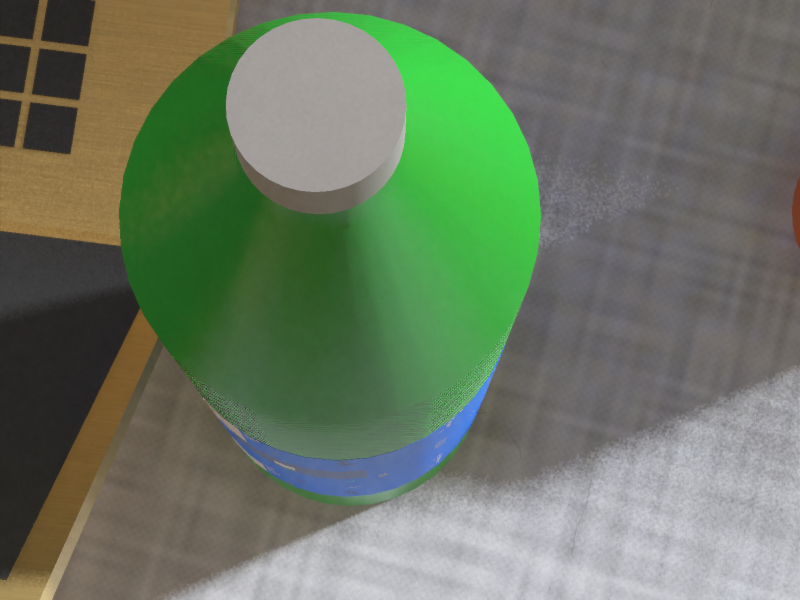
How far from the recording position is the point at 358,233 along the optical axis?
32.7 centimetres

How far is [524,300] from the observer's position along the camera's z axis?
61.3 centimetres

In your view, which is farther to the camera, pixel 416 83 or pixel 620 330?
pixel 620 330

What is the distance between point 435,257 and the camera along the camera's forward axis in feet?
1.131

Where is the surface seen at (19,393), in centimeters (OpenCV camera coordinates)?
(-10.3, 2.5, 49.2)

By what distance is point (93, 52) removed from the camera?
616 millimetres

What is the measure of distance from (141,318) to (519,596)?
0.512 ft

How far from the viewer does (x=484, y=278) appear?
361mm

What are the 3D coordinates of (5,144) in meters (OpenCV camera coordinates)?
(-0.132, -0.052, 0.608)

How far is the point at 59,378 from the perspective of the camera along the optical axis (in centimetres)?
50.3

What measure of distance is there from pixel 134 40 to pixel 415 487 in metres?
0.178

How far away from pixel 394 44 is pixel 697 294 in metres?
0.275

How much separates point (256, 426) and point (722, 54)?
0.940 feet

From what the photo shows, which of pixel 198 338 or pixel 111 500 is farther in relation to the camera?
pixel 111 500

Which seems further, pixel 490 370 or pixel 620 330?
pixel 620 330

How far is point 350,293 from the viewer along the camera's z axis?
1.113 ft

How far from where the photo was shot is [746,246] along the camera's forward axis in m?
0.617
